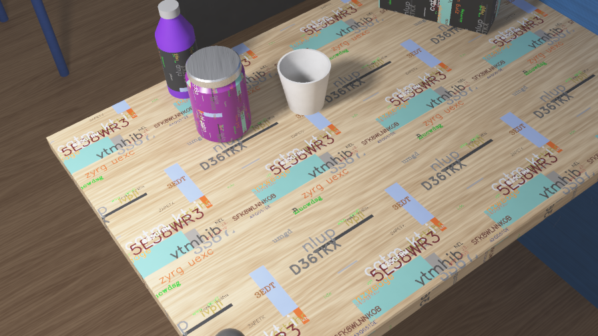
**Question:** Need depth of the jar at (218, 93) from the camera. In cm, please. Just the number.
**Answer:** 99.3

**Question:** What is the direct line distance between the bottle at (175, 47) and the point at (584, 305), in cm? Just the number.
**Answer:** 104.7

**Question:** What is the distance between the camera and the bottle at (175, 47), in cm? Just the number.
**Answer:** 106.2

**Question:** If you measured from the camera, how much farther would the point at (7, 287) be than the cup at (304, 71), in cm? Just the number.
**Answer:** 54.0

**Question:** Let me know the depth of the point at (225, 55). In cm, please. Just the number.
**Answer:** 101.4

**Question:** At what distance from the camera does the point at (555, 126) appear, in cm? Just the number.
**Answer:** 106.1

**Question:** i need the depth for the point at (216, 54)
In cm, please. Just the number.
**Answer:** 101.6

